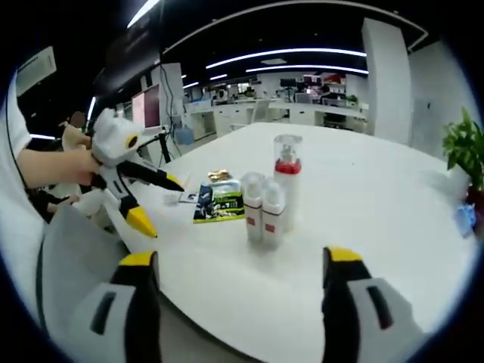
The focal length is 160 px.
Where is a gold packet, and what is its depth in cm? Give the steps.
Pixel: (219, 175)
Edges: (209, 178), (229, 173)
Size in the image = √((229 - 209)² + (178 - 173)²) = 21 px
Actual size ≈ 6.4 cm
Distance = focal length × actual size / size in the image = 160 × 6.4 / 21 = 48.8 cm
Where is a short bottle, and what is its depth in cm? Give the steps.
Pixel: (273, 193)
Edges: (262, 212), (283, 212)
Size in the image = 283 - 262 = 21 px
Actual size ≈ 2.9 cm
Distance = focal length × actual size / size in the image = 160 × 2.9 / 21 = 22.1 cm
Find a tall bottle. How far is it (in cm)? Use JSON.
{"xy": [288, 165], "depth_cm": 21.9}
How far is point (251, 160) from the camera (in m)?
0.564
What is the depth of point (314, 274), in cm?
18.7
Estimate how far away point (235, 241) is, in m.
0.268
